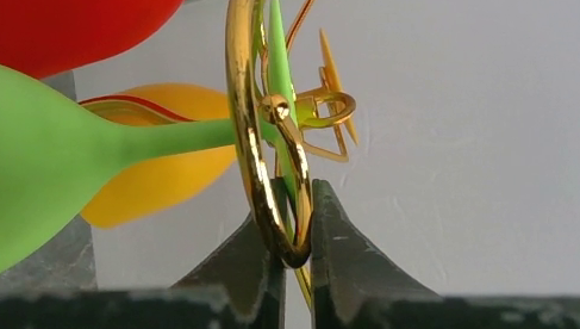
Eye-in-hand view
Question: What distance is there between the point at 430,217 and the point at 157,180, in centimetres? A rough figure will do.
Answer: Estimated: 35 centimeters.

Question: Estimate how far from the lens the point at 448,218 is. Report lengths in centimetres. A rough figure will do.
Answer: 55 centimeters.

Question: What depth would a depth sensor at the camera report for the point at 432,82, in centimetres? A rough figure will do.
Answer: The camera is 56 centimeters from the point at 432,82.

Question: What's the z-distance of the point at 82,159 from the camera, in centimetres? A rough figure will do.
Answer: 13 centimeters from the camera.

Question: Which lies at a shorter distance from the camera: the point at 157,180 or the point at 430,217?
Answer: The point at 157,180, by the look of it.

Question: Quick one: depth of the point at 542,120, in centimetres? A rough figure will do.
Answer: 53 centimeters or so.

